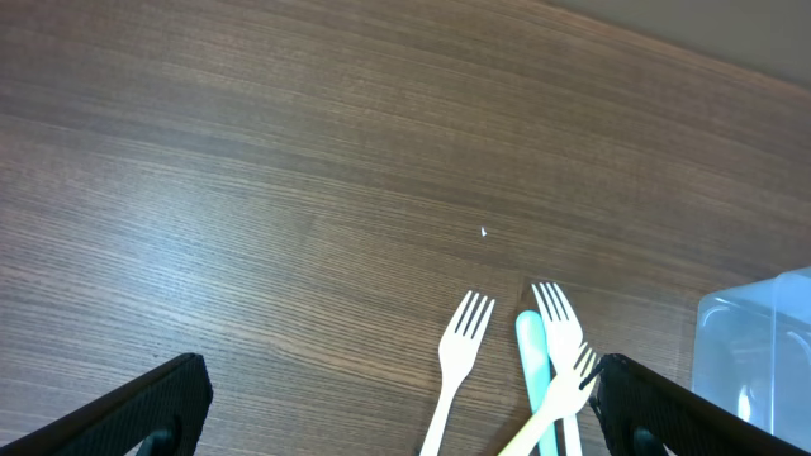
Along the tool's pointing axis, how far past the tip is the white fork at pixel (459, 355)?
147 millimeters
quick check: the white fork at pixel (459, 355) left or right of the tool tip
right
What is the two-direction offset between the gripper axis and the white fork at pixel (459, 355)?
37 millimeters to the right, 132 millimeters down
